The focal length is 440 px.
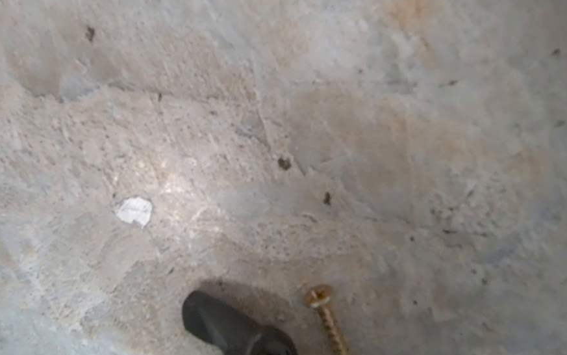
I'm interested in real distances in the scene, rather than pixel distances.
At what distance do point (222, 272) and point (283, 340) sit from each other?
20 millimetres

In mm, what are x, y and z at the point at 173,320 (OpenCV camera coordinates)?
(-28, 33, 110)

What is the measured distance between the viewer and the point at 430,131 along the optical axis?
0.305 feet

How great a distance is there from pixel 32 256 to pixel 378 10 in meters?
0.101

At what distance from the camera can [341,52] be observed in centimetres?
9.1

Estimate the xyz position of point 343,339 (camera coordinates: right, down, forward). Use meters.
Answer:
(0.014, 0.035, 0.106)

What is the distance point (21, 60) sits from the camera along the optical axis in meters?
0.099

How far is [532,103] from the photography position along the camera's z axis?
0.295 ft

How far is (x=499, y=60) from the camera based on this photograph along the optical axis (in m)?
0.089

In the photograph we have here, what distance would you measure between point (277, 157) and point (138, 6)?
0.144ft

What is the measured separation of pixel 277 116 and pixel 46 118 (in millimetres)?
56

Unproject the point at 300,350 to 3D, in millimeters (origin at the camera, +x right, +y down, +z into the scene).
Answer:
(4, 39, 108)

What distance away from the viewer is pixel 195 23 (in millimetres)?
93

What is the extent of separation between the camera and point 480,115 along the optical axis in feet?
0.299

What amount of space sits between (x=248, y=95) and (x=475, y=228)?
0.183 feet

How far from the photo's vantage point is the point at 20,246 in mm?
110

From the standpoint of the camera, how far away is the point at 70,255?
109 mm

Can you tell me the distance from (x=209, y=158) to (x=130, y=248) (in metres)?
0.030
